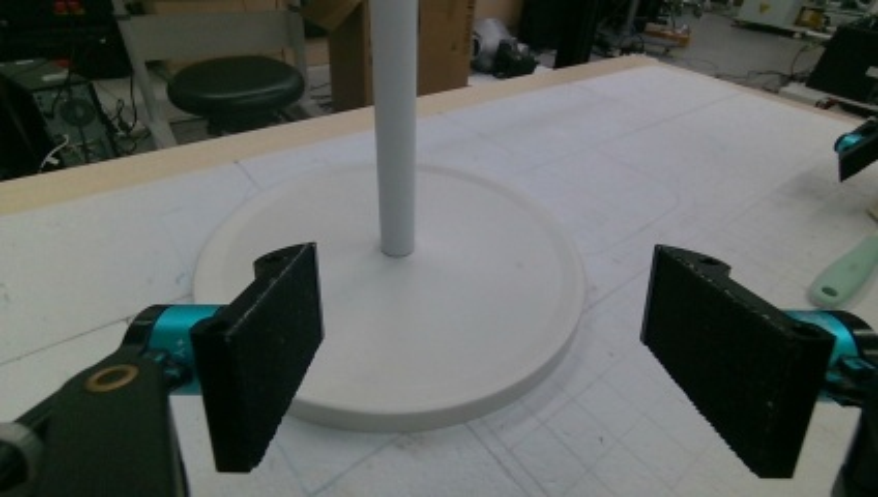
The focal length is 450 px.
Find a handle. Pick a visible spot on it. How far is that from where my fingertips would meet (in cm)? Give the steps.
Where the fingertips would meet: at (477, 278), depth: about 11.4 cm
Handle: at (837, 284), depth: about 27.1 cm
Ahead = object depth - fingertip depth = 27.1 - 11.4 = 15.7 cm
Right of the fingertips: about 23.3 cm
Down from the fingertips: about 1.4 cm
Total distance = sqrt(ahead^2 + right^2 + down^2) = sqrt(15.7^2 + 23.3^2 + 1.4^2) = 28.1 cm
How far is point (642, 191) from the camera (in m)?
0.354
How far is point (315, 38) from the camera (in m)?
2.357
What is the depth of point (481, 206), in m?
0.299
